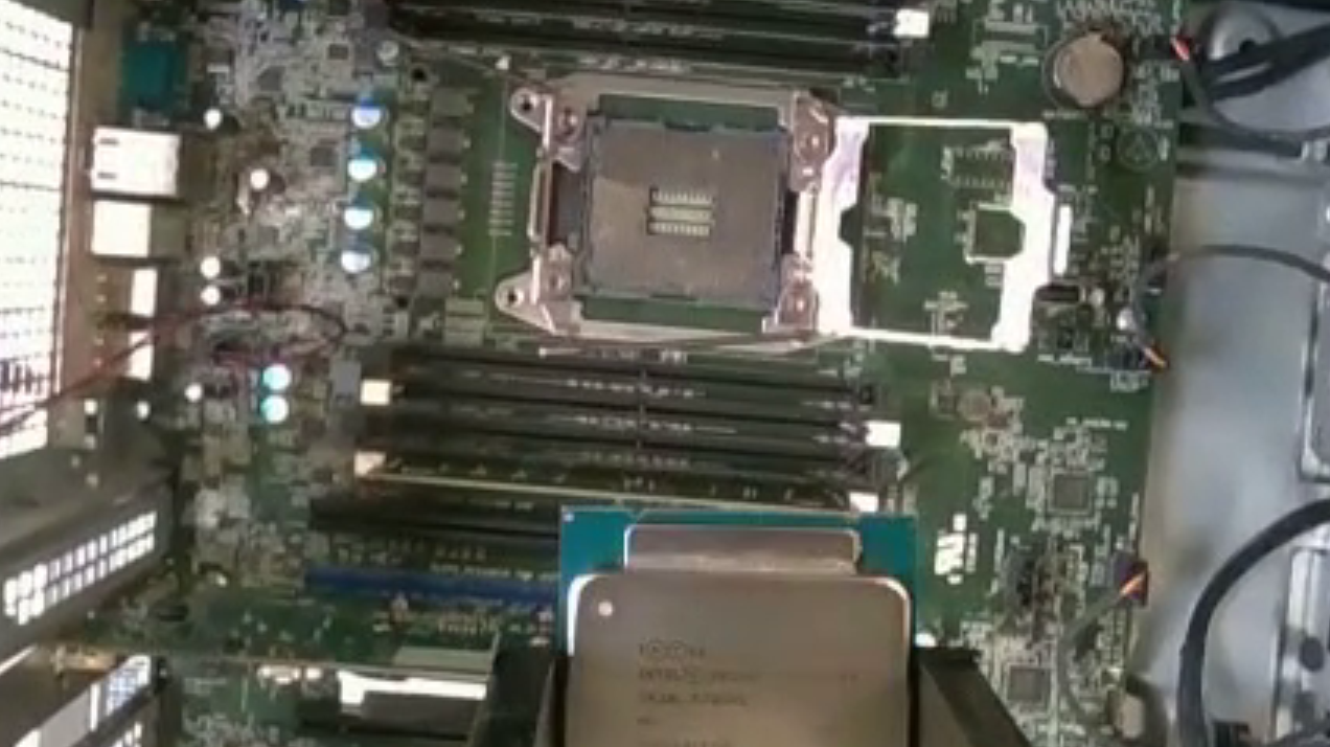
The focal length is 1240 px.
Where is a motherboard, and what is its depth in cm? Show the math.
Location: (597, 202)
Edges: (160, 322), (1148, 399)
Size in the image = √((1148 − 160)² + (399 − 322)²) = 991 px
Physical size ≈ 28.8 cm
Depth = focal length × physical size ÷ size in the image = 1240 × 28.8 ÷ 991 = 36.0 cm
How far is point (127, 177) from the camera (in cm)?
33.1
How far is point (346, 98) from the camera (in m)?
0.359
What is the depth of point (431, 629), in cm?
32.8
